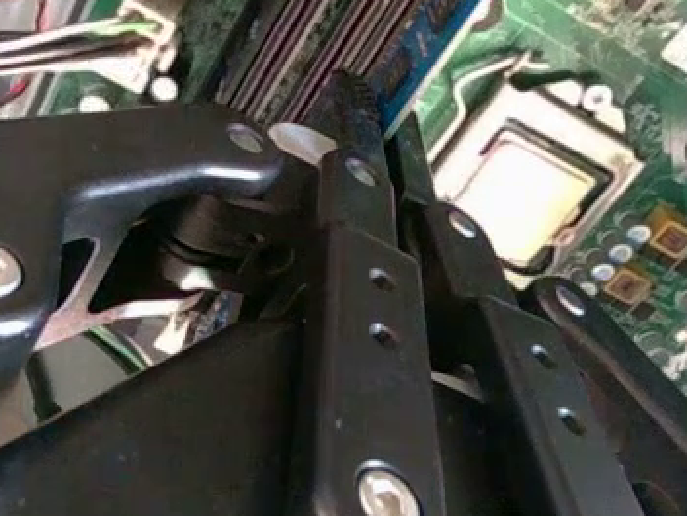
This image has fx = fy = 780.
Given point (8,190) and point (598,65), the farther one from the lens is point (598,65).
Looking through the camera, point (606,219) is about 21.5cm away.
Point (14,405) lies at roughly 7.5cm from the camera.
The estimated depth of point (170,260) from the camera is 11.3cm.
